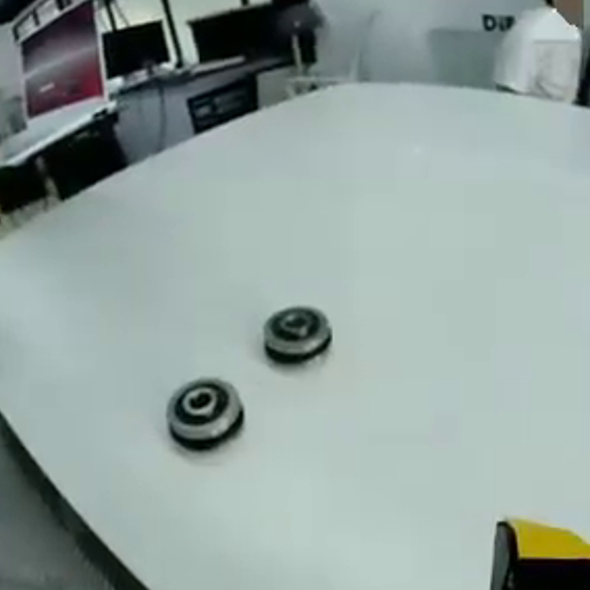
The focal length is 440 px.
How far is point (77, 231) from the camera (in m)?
0.544
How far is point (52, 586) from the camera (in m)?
0.181
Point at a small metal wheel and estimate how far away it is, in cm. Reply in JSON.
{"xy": [206, 414], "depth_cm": 22.7}
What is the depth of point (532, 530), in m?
0.078
